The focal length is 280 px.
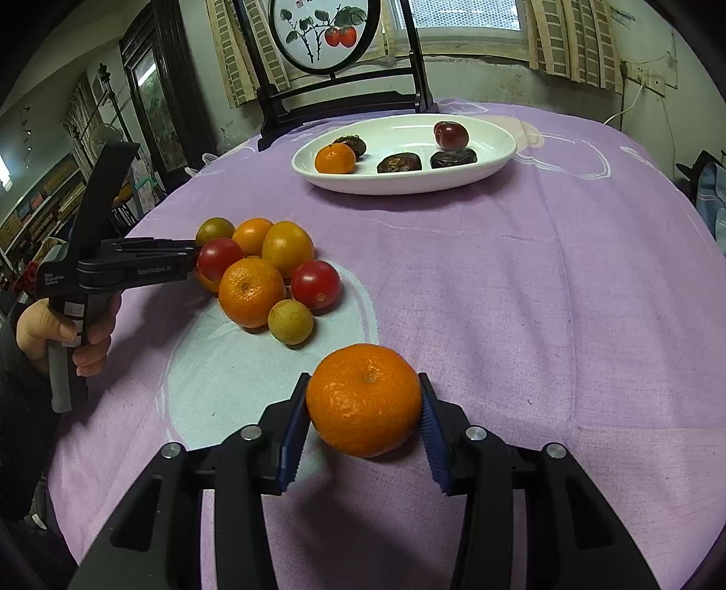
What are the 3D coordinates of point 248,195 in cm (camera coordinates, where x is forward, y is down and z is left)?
(31.9, -14.9, 15.1)

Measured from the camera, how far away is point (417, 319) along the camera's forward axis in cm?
15.0

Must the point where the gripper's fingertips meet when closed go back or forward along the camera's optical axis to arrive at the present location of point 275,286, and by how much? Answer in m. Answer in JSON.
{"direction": "forward", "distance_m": 0.032}

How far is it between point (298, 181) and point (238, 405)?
27.0 centimetres

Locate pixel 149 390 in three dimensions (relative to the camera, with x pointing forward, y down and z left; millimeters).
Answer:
(155, 59, 159)

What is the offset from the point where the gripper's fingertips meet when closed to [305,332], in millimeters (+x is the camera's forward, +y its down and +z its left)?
(20, -24, 33)

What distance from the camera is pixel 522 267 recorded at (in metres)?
0.157

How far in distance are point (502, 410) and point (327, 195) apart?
24.4 cm

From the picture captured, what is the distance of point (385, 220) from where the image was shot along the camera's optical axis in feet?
0.711

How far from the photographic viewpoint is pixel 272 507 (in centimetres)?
10.0

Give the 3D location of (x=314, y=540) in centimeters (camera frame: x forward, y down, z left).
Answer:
(8.7, 9.8, 2.1)

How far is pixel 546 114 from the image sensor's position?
0.347 meters

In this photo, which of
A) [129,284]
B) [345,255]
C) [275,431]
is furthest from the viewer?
[345,255]

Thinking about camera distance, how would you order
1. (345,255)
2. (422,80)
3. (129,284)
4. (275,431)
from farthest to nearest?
(422,80)
(345,255)
(129,284)
(275,431)

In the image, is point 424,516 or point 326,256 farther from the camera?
point 326,256

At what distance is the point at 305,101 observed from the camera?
1004 millimetres

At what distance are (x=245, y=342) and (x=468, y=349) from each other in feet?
0.433

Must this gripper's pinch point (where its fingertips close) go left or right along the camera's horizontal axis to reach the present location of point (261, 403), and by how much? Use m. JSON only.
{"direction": "left", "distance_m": 0.056}

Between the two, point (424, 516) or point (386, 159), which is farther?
point (386, 159)

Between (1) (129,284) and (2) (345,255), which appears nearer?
(1) (129,284)

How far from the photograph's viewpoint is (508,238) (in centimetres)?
17.6

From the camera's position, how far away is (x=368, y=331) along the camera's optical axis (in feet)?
0.498

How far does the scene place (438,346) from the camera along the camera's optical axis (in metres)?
0.137

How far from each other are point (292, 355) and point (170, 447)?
94 millimetres

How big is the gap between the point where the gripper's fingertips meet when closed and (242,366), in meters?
0.078

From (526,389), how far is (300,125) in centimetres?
68.8

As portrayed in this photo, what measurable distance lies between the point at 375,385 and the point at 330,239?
0.481 feet
